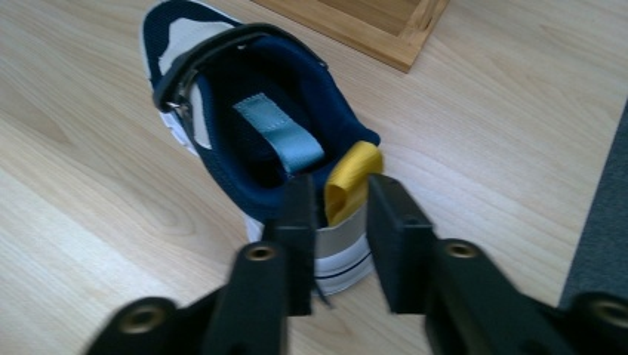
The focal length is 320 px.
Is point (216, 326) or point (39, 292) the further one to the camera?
point (39, 292)

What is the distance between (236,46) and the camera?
0.153 metres

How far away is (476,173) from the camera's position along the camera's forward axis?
224mm

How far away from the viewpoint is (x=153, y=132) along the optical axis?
233mm

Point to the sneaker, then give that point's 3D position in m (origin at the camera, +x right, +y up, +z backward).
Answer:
(259,126), at (-0.028, 0.027, -0.170)

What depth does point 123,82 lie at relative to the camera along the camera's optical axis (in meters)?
0.247

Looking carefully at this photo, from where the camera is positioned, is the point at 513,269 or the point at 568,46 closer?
the point at 513,269

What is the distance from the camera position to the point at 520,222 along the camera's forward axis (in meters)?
0.213

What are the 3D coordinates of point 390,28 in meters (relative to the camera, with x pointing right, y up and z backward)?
(0.062, 0.121, -0.260)

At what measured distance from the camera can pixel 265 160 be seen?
0.163 metres

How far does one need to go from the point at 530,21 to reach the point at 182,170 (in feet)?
1.001

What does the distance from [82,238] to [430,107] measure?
25.7cm

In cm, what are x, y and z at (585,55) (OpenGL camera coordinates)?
(21.9, 9.8, -25.7)

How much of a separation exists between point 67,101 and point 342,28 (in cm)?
21.8

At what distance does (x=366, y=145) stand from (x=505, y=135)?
0.596 ft

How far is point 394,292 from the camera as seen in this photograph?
0.079 metres

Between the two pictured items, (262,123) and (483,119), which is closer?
(262,123)

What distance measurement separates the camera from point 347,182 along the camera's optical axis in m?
0.096
